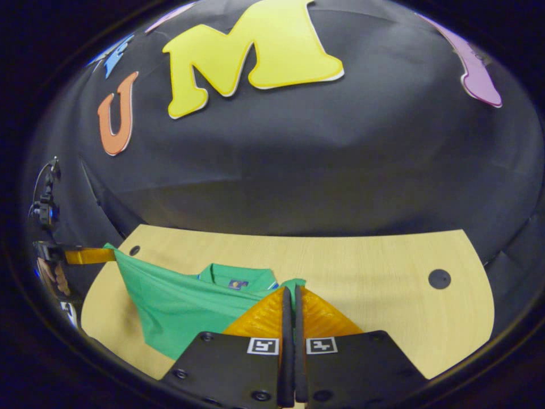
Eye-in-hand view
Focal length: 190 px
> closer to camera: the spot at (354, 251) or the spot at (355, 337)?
The spot at (355, 337) is nearer.
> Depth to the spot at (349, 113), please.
Somewhere near 22.3 cm.
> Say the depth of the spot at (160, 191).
Close to 44.1 cm.
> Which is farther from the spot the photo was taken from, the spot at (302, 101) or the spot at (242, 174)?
The spot at (242, 174) sits farther back.
